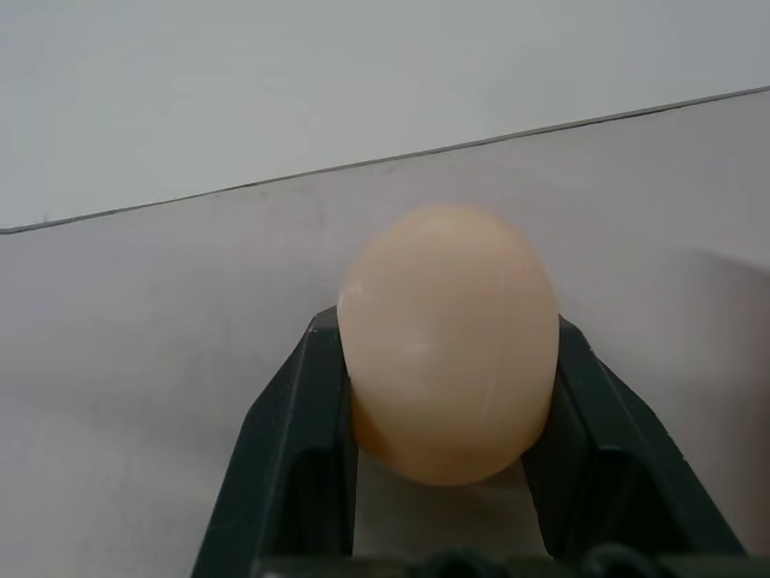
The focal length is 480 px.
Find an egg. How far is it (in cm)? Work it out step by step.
Pixel: (448, 313)
Edges: (343, 344), (557, 344)
Span in the image = 557 - 343 = 214 px
Physical span ≈ 3.1 cm
Depth = focal length * physical span / span in the image = 480 * 3.1 / 214 = 7.0 cm
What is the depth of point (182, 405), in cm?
9.6
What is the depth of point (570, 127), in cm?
13.4
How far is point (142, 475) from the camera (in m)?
0.09
